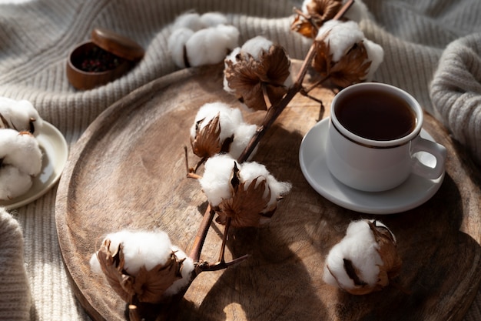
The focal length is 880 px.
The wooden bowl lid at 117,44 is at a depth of 975 millimetres.
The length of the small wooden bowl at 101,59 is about 86 millimetres.
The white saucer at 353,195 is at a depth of 785 millimetres.
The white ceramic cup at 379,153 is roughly 92 millimetres across.
